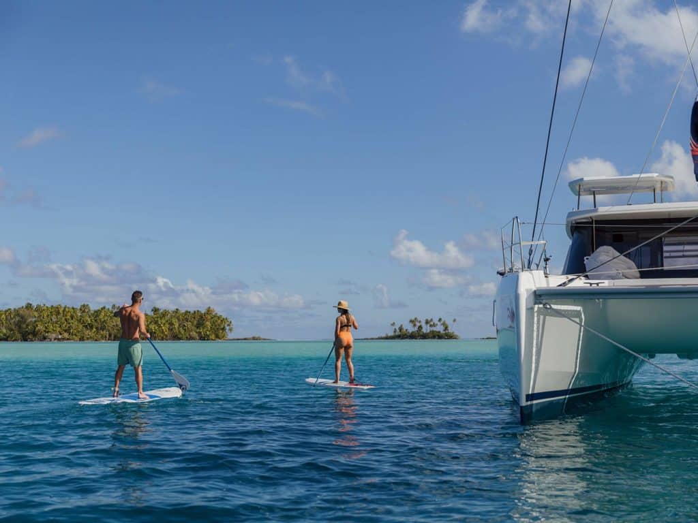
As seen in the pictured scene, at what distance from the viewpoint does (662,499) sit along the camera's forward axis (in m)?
5.98

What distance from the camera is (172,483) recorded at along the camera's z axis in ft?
21.5

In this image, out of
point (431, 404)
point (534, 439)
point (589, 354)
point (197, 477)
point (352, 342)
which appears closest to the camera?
point (197, 477)

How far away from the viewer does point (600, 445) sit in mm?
8516

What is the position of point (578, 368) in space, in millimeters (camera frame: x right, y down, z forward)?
(3552, 1652, 10492)

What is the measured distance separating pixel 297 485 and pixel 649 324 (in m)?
6.06

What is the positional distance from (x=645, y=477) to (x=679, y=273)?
18.6 feet

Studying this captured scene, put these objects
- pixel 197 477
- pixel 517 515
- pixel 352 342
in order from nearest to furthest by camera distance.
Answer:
pixel 517 515
pixel 197 477
pixel 352 342

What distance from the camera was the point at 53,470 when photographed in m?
7.13

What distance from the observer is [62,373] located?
953 inches

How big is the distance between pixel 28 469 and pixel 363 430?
437 cm

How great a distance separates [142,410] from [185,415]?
108 cm

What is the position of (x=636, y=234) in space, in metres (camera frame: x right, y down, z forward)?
(5.06, -0.47, 11.93)

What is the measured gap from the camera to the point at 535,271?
973 centimetres

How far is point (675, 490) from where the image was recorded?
6281 mm

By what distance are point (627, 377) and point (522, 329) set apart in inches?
281

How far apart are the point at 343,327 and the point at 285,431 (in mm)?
5842

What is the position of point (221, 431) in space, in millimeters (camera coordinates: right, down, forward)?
(-1784, 2386, 9508)

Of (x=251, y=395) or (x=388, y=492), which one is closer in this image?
(x=388, y=492)

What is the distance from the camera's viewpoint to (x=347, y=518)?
5.40 meters

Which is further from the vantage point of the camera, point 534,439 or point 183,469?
point 534,439

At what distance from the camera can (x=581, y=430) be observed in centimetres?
961

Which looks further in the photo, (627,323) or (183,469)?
(627,323)
